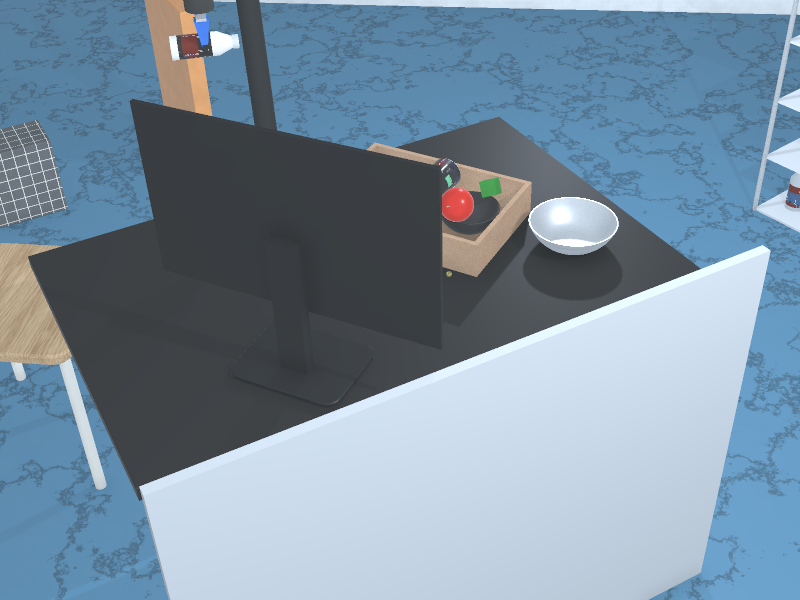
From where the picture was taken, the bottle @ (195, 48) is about 2.29 m away.
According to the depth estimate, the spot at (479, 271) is 2.13 m from the camera.
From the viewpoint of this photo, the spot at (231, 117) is 4.34 m away.
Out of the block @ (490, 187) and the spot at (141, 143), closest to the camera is the spot at (141, 143).
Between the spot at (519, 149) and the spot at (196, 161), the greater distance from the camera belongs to the spot at (519, 149).
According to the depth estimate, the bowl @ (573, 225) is 2.24 m from the camera.
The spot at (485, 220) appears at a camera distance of 2.26 m.
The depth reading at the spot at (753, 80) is 4.45 m.
